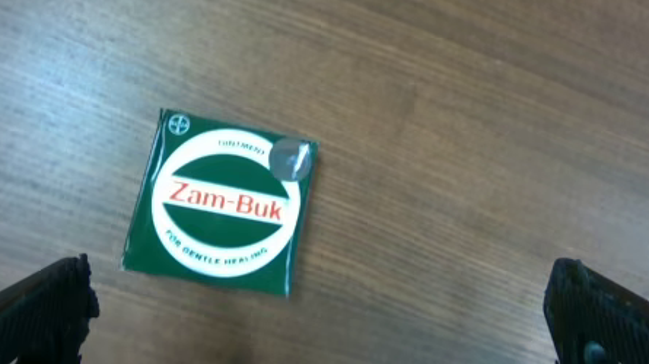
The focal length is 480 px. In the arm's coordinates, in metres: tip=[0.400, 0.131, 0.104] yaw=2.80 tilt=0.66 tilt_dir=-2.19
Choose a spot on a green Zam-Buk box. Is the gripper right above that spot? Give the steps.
Green Zam-Buk box: pixel (222, 203)
Where the gripper would land: (270, 242)
Error right in the picture ≈ -0.018 m
Error up in the picture ≈ 0.015 m
Picture right, in the arm's axes = (cos(yaw), sin(yaw)) = (cos(2.80), sin(2.80)) = (-0.942, 0.335)
Picture up, in the arm's axes = (-sin(yaw), cos(yaw)) = (-0.335, -0.942)
Move = error right · picture right + error up · picture up = -0.018 · (-0.942, 0.335) + 0.015 · (-0.335, -0.942) = (0.012, -0.020) m
Goal = tip + move = (0.400, 0.131) + (0.012, -0.020) = (0.412, 0.111) m
Length of the move = √(0.012² + (-0.020)²) = 0.023 m
Lined up (within 0.02 m)? 0.023 ≥ 0.02, so no
